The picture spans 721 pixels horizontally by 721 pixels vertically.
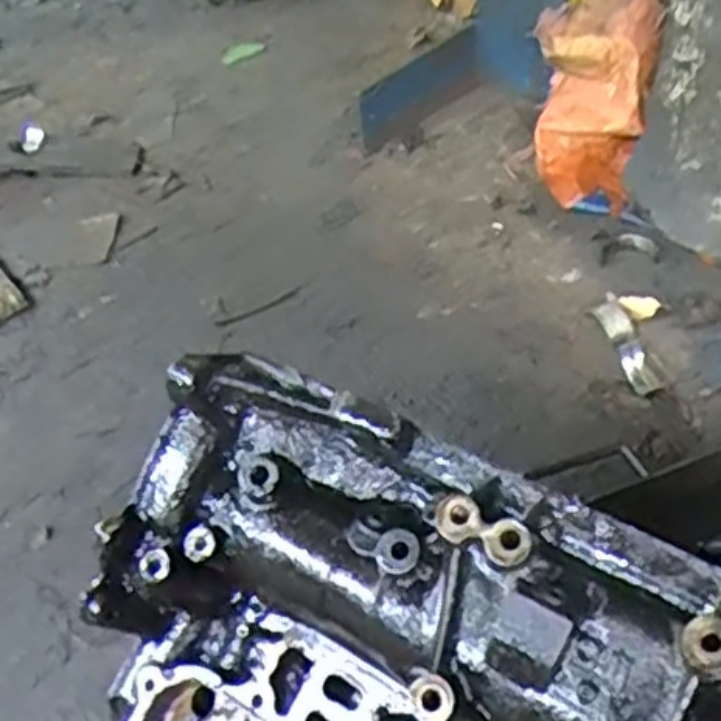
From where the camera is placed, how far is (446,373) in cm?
110.7

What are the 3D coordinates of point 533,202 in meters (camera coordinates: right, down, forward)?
(0.247, -0.225, 1.336)

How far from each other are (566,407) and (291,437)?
562mm

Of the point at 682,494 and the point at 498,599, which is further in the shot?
the point at 682,494

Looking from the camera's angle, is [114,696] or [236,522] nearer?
[236,522]

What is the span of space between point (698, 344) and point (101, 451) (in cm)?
71.1

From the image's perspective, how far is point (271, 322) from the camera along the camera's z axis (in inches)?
48.09

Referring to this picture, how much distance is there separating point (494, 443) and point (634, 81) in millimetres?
609

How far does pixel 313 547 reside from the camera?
0.515m

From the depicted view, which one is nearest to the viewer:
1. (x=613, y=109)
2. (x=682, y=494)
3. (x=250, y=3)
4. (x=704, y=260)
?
(x=682, y=494)

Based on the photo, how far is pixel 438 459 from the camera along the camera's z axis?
525 mm

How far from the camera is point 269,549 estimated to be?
0.530 meters

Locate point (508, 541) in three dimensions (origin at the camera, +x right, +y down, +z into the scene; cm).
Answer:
(7.4, 9.1, 47.0)

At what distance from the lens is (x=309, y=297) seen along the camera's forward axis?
1260 mm

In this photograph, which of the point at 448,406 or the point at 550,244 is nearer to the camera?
the point at 448,406

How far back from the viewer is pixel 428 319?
46.39 inches

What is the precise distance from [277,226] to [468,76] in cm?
39.9

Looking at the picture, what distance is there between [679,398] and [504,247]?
332mm

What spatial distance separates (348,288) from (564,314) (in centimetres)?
28.6

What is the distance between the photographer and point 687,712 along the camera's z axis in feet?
1.368

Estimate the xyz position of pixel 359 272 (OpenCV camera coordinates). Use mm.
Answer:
(-1, -119, 1275)

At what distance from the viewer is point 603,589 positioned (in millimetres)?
459

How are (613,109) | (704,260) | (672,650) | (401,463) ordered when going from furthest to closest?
(613,109)
(704,260)
(401,463)
(672,650)
